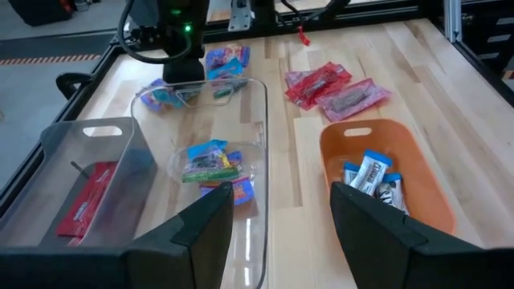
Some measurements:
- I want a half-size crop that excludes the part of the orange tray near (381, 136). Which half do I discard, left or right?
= right
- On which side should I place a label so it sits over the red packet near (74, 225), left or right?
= left
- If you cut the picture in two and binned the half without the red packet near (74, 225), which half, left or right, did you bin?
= right
